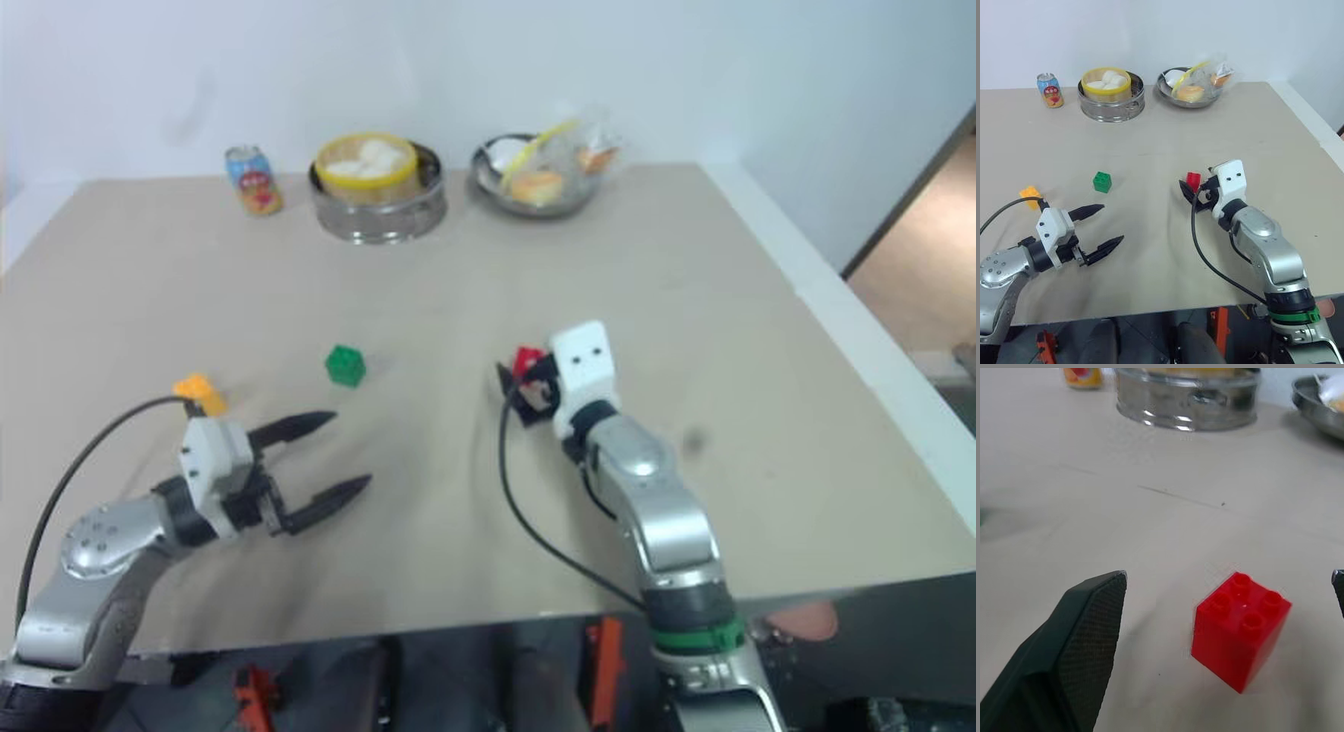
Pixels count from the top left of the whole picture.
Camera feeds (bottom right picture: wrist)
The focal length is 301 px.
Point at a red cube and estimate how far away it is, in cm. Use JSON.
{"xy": [1241, 627], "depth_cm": 11.6}
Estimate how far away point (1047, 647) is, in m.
0.060
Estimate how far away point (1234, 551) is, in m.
0.209
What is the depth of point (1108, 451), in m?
0.331
